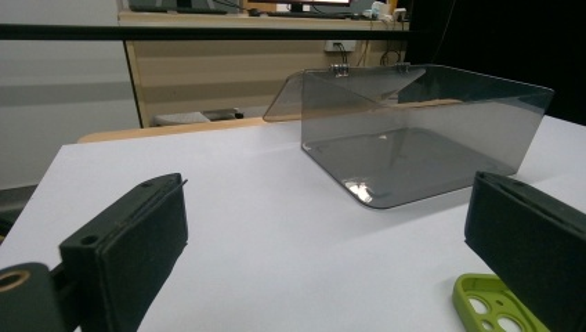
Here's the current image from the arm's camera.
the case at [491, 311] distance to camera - 18.5cm
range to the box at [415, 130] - 24.4cm
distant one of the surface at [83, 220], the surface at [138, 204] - The surface at [83, 220]
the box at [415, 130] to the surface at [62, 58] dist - 137.7cm
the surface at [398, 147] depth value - 24.7cm
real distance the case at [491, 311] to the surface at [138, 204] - 21.3cm
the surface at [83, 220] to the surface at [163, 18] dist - 122.1cm
